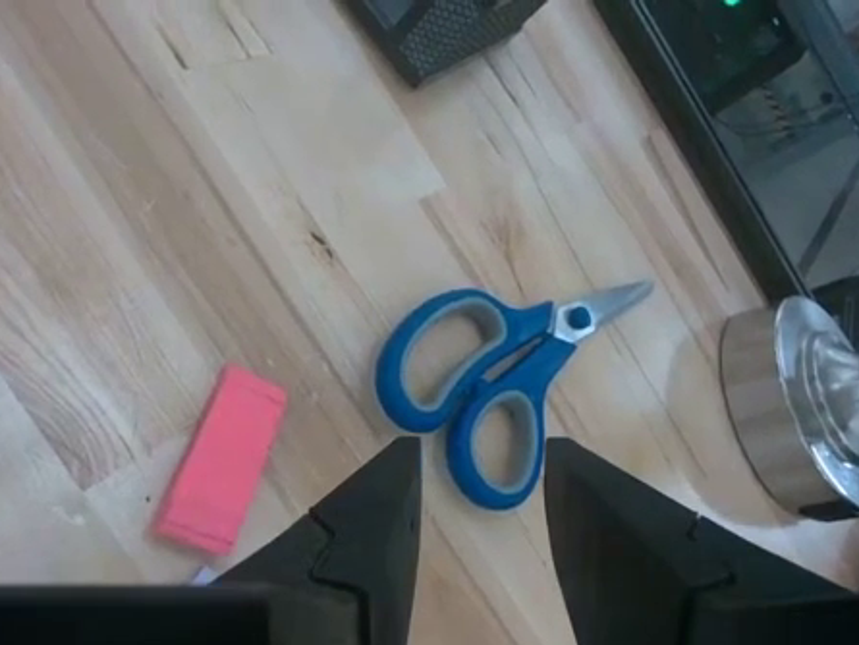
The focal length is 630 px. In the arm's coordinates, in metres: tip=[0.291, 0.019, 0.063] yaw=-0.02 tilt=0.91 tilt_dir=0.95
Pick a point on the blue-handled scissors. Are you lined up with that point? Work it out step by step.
Blue-handled scissors: at (491, 377)
Spot straight below the gripper: (279, 502)
Gap right in the picture ≈ 0.078 m
Gap up in the picture ≈ 0.052 m
Picture right, in the arm's axes = (cos(yaw), sin(yaw)) = (cos(-0.02), sin(-0.02)) = (1.000, -0.020)
Picture up, in the arm's axes = (-sin(yaw), cos(yaw)) = (0.020, 1.000)
Move = gap right · picture right + gap up · picture up = 0.078 · (1.000, -0.020) + 0.052 · (0.020, 1.000) = (0.079, 0.050) m
New position = tip + move = (0.291, 0.019) + (0.079, 0.050) = (0.370, 0.069) m
Length of the move = √(0.079² + 0.050²) = 0.093 m
Lined up (within 0.02 m)? 0.093 ≥ 0.02, so no
